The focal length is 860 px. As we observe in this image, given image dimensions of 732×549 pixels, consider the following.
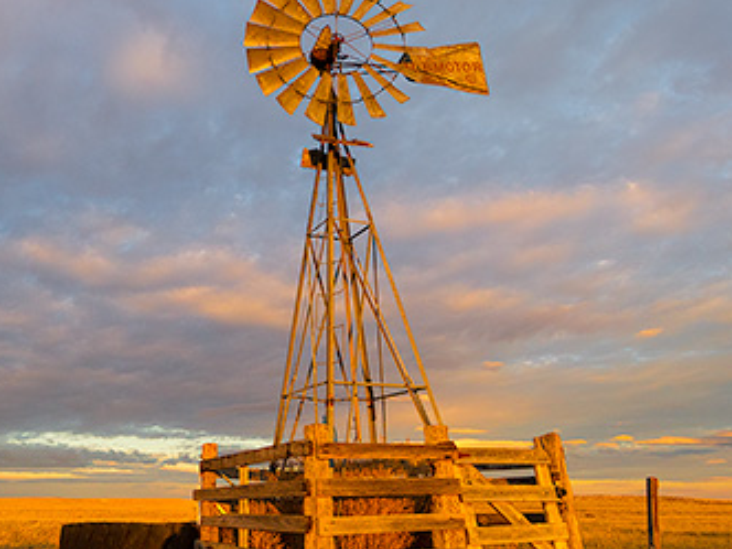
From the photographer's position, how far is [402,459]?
1298 cm

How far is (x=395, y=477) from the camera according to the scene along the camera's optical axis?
1285cm

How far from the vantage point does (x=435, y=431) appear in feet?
44.0

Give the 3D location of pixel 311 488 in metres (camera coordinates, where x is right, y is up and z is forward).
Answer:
(-0.82, -2.85, 11.45)

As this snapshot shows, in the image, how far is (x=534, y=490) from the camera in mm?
14128

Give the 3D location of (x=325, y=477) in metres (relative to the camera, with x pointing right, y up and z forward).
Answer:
(-0.65, -2.71, 11.52)

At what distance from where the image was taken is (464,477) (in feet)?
44.2

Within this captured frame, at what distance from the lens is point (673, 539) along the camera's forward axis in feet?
111

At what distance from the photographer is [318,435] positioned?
11708 mm

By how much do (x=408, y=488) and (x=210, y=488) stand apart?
162 inches

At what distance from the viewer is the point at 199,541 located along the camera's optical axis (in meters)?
15.2

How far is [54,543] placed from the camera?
100 ft

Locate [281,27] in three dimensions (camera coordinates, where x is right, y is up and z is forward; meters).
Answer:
(-1.63, 4.31, 15.15)
